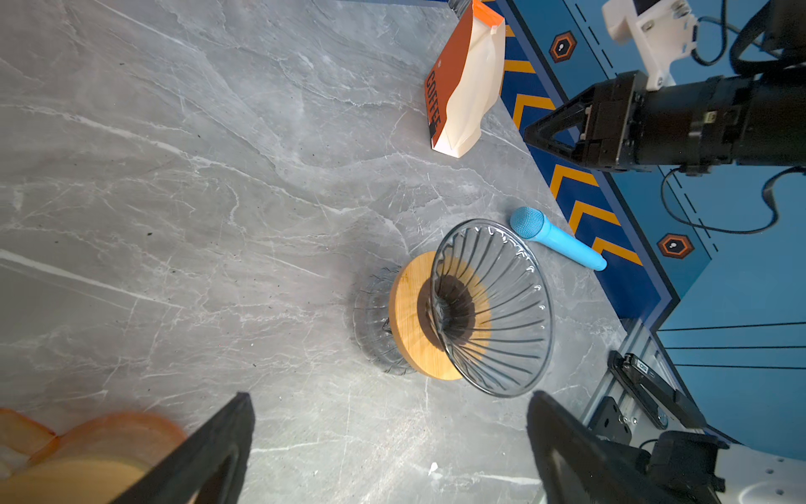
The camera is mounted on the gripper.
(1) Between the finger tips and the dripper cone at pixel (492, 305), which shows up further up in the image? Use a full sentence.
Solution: In the image, the dripper cone at pixel (492, 305) appears further up.
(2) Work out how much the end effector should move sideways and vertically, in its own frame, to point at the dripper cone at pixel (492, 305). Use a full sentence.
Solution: Aligning the claw with the dripper cone at pixel (492, 305) in the gripper's frame takes 86 mm right and 60 mm down.
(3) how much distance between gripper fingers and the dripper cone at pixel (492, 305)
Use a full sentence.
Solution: Measured at the fingertips, my distance to the dripper cone at pixel (492, 305) is 166 mm.
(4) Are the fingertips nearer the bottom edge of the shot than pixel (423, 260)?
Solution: Yes.
